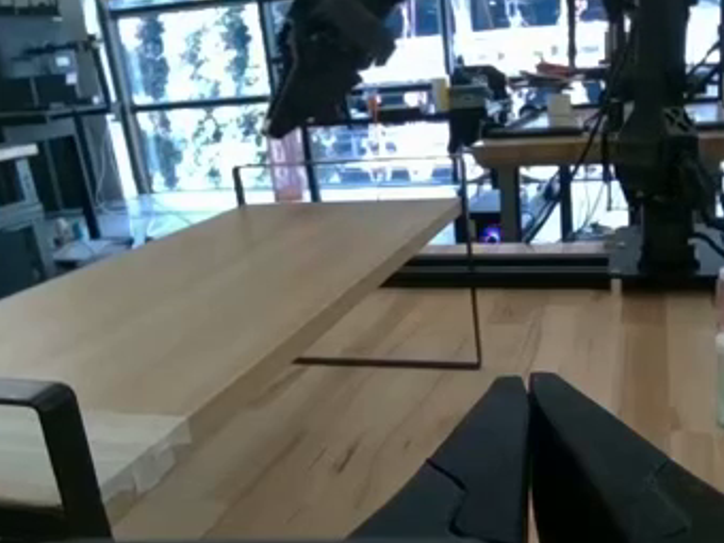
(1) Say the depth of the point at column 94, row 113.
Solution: 447.5 cm
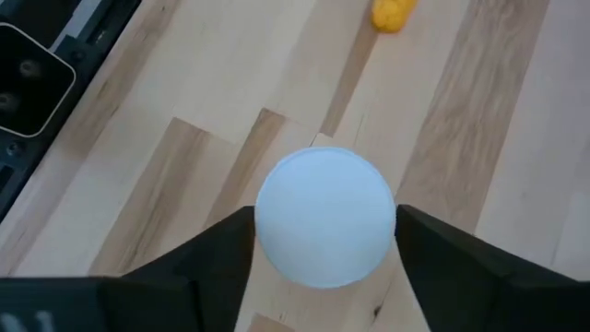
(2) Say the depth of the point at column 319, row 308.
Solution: 15.2 cm
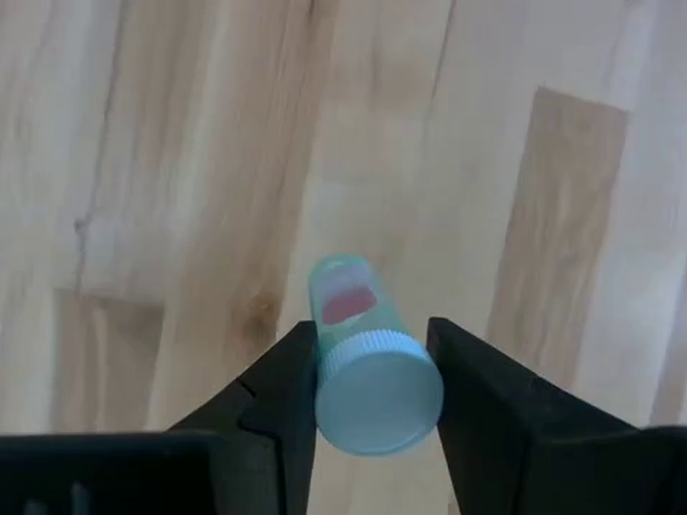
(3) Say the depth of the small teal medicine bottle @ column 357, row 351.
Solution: 8.8 cm
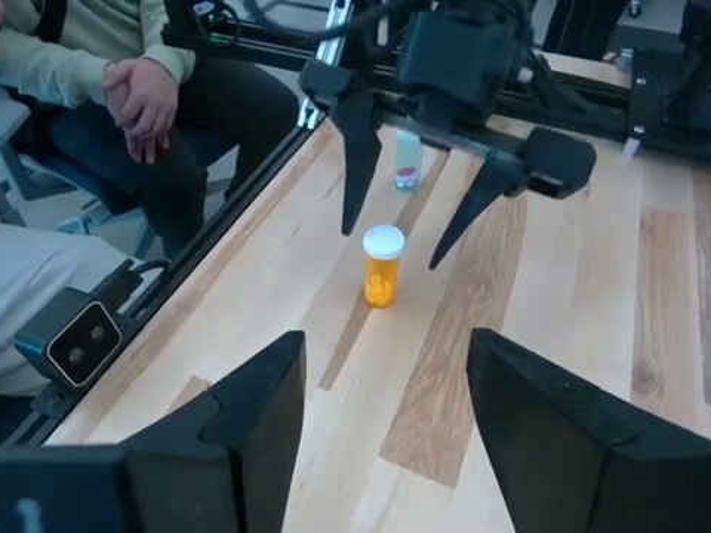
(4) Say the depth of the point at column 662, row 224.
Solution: 42.0 cm
